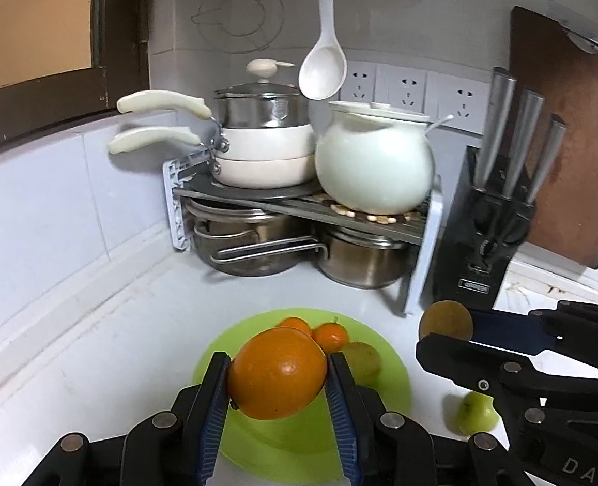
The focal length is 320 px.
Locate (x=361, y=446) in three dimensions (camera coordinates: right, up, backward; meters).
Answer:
(0.017, -0.051, -0.067)

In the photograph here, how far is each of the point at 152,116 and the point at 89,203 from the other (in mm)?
170

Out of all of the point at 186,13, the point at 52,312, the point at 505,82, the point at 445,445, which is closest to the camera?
the point at 445,445

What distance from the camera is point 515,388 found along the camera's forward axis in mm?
80

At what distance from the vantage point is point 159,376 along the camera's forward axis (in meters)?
0.305

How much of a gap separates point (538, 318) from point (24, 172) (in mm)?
479

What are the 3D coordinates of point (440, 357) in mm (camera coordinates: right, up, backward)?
(61, -47, -120)

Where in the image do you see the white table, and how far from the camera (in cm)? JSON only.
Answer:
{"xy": [23, 394], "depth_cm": 23.8}

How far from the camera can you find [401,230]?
364mm

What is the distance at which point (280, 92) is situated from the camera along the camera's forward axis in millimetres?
412

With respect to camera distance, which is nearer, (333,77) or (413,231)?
(413,231)

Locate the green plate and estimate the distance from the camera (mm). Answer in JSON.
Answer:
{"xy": [390, 384], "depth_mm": 297}

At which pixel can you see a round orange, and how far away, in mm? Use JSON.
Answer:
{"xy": [277, 374], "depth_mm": 97}

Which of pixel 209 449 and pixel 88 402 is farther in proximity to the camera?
pixel 88 402

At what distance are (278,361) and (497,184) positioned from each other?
322 millimetres

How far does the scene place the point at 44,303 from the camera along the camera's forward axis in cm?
31.5

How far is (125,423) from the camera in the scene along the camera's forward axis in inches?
9.62

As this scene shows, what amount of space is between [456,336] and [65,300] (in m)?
0.444

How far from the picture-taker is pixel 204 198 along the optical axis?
0.451 m

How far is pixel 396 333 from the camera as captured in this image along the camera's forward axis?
0.387m
